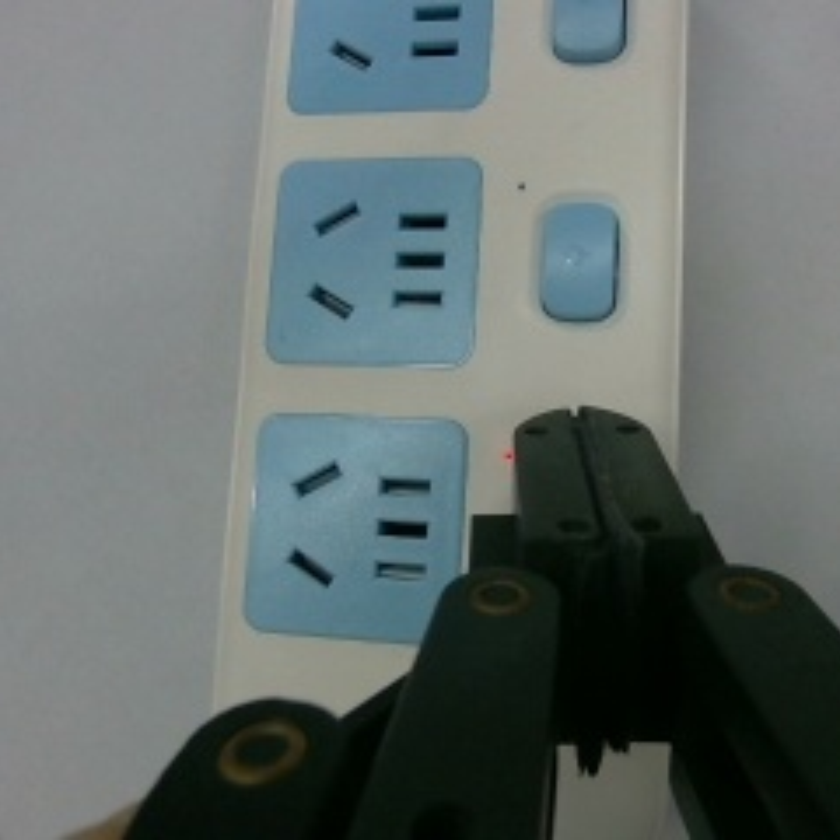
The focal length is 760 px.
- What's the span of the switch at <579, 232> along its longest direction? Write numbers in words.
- Eighteen millimetres
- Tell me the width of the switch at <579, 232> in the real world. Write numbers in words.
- Twelve millimetres
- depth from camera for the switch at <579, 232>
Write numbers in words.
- One hundred seventeen millimetres
